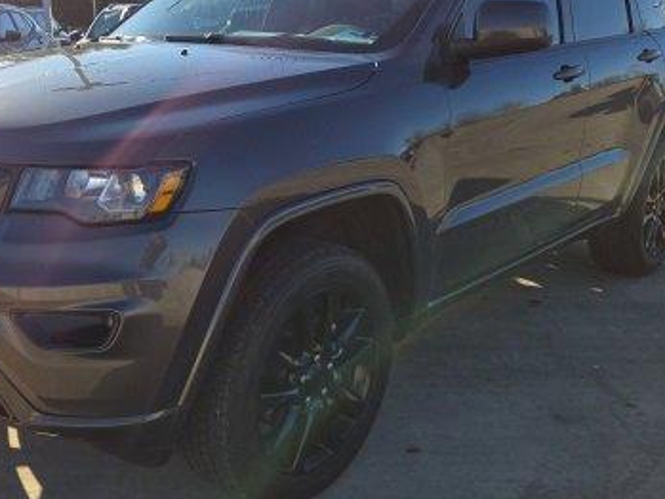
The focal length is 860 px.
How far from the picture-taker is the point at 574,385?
3.84 meters

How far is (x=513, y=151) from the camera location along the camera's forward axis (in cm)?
353

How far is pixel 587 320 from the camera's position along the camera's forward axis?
4.63m

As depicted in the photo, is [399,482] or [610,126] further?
[610,126]

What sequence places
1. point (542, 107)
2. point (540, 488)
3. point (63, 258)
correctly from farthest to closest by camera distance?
point (542, 107) → point (540, 488) → point (63, 258)

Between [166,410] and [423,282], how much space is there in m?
1.18

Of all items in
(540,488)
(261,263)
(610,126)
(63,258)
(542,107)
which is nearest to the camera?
(63,258)

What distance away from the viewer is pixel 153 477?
300 cm

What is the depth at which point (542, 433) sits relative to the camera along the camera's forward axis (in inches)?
134

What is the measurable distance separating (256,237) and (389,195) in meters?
0.65

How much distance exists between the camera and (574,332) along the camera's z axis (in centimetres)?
446

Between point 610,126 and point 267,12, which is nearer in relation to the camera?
point 267,12

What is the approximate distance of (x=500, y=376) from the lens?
3.90 metres

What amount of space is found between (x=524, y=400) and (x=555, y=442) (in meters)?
0.35

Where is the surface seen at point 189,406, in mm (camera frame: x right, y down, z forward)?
(-393, 432, 2341)

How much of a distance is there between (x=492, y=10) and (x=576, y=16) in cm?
129

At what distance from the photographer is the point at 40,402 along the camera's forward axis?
2.21 meters

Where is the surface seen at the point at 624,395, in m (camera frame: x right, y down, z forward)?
(1.22, 0.61, 3.77)

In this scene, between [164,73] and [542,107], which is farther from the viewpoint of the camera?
[542,107]

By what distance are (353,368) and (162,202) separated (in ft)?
3.38

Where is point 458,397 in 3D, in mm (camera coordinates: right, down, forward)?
(521, 620, 3686)

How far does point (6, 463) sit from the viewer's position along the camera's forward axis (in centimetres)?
301

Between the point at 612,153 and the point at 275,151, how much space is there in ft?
8.57
